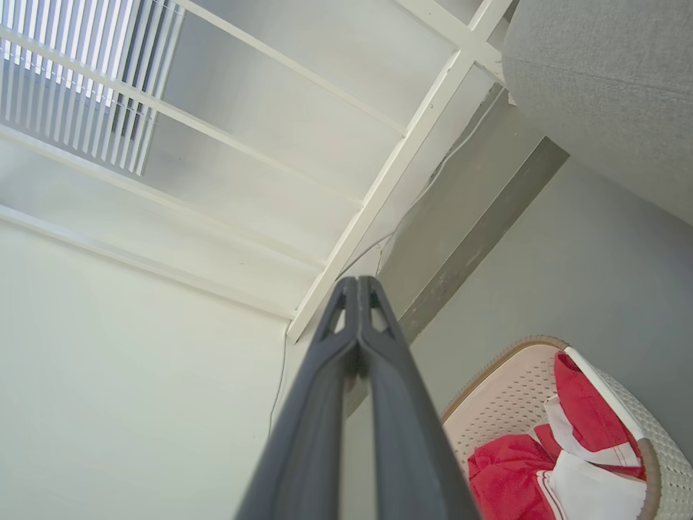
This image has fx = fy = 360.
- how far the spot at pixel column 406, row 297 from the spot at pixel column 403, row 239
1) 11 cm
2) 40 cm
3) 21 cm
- 3
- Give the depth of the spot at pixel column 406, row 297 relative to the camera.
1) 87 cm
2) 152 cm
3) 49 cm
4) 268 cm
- 1
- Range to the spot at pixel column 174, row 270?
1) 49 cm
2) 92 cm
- 2
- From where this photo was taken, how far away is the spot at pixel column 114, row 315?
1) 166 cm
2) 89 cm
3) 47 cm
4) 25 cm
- 2
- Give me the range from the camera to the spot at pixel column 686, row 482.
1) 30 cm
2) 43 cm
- 1
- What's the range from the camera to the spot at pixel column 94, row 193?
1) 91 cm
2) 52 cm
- 1
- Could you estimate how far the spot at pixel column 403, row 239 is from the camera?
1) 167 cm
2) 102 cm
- 2
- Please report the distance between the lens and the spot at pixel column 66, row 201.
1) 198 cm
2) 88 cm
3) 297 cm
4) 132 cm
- 2
